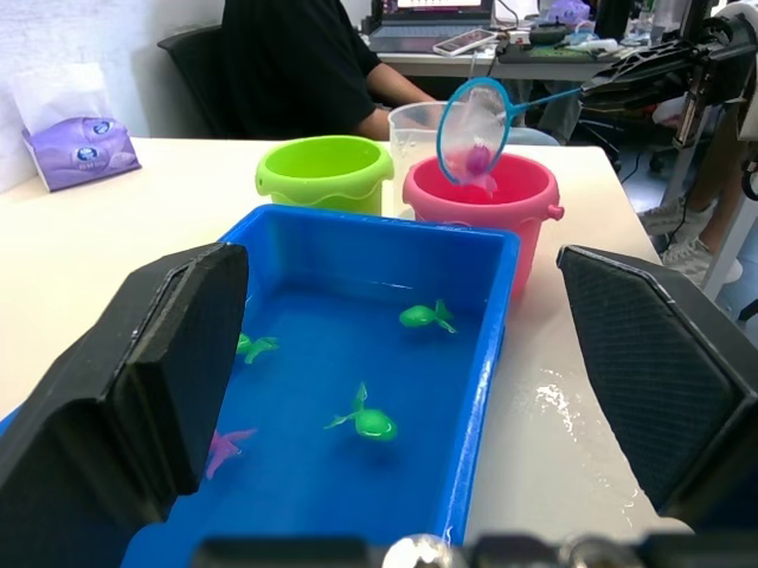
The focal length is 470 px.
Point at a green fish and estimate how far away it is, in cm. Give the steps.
Location: (417, 316)
Edge pixels: (405, 311), (453, 317)
Apparent span = sqrt((453 - 405)**2 + (317 - 311)**2) = 48 px
Real span ~ 3.5 cm
Depth = focal length * real span / apparent span = 470 * 3.5 / 48 = 34.3 cm
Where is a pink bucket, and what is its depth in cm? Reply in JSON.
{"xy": [454, 204], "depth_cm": 32.4}
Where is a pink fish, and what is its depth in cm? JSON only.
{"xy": [222, 450], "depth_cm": 25.7}
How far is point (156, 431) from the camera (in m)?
0.063
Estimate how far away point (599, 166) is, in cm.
54.0
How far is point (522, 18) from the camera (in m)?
1.500
